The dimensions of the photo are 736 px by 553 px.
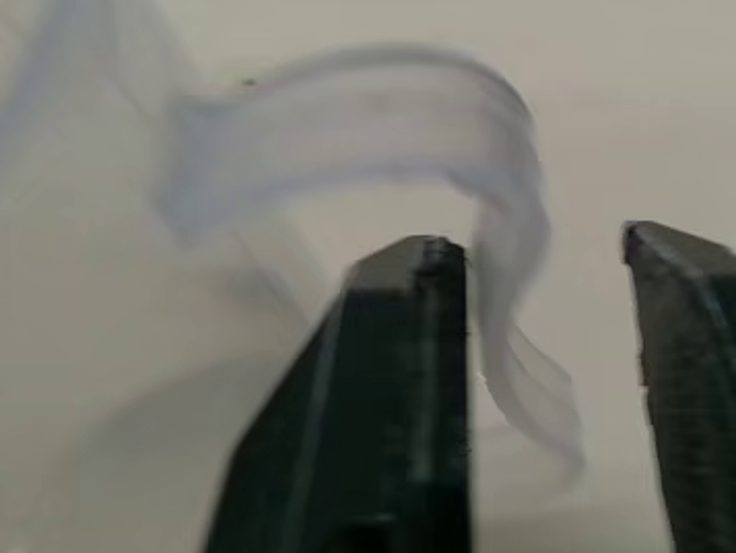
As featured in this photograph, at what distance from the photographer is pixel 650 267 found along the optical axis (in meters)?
0.09

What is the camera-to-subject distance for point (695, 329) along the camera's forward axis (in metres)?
0.07

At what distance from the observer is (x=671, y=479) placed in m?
0.08

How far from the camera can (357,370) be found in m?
0.07

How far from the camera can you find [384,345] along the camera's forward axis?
69 mm
